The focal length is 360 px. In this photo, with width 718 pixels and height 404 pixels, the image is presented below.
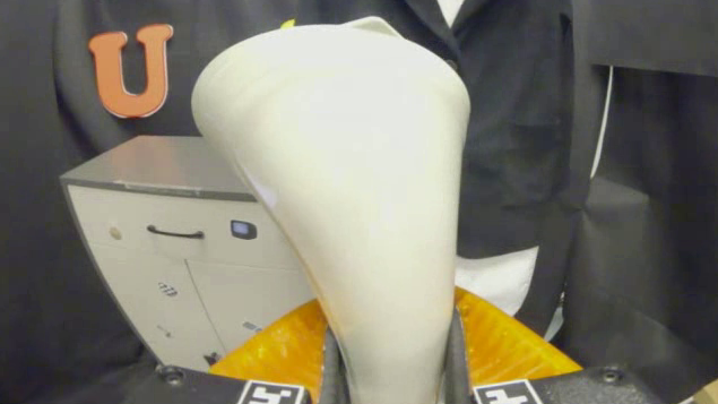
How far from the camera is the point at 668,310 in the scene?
0.698 metres

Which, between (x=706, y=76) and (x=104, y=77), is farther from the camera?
(x=104, y=77)

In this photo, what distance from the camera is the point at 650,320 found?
76.4 centimetres

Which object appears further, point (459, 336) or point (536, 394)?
point (459, 336)

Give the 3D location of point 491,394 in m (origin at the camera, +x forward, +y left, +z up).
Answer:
(0.072, -0.029, -0.055)

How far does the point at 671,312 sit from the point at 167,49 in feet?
5.184

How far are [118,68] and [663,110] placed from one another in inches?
57.56

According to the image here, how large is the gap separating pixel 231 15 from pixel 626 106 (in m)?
1.119

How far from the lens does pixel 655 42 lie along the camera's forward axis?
584 millimetres

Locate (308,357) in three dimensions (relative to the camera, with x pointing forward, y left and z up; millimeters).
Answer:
(102, 17, -55)

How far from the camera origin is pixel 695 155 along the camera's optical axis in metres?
0.580

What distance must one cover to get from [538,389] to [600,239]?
1218mm

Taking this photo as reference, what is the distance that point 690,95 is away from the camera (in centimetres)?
55.2

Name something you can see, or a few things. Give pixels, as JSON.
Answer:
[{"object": "grey cabinet", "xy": [173, 231]}, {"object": "cream garment steamer", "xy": [354, 186]}, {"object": "black jacket", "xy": [502, 72]}]

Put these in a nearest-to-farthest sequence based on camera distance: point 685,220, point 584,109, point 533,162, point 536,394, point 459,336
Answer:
point 536,394 → point 459,336 → point 533,162 → point 685,220 → point 584,109

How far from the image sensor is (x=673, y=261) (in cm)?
70.2

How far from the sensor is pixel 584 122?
0.938m

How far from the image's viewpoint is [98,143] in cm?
84.7
